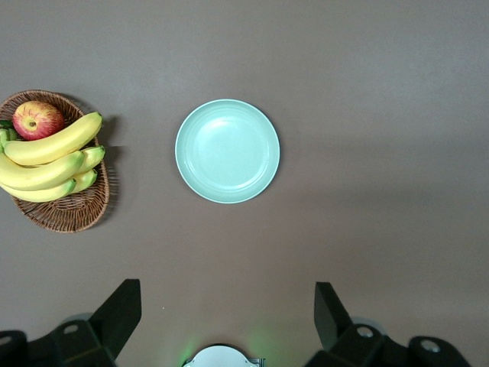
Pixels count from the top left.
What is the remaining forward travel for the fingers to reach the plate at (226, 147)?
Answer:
42.6 cm.
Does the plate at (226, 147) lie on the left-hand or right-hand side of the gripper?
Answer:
Left.
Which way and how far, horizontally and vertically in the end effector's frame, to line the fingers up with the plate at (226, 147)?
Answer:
Left: 3.0 cm, then up: 10.3 cm.
